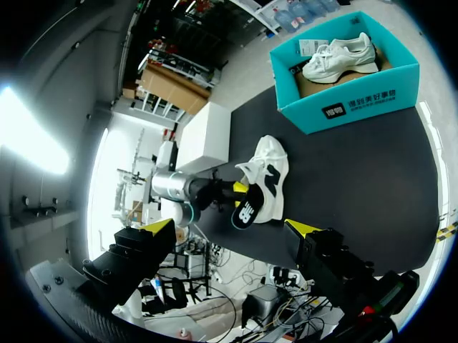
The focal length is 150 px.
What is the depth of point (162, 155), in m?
1.814
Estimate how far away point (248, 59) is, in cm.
228.8
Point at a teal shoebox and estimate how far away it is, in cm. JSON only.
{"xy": [317, 107], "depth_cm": 29.1}
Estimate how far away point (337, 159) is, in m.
0.332
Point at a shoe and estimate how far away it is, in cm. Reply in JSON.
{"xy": [266, 171], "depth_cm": 42.6}
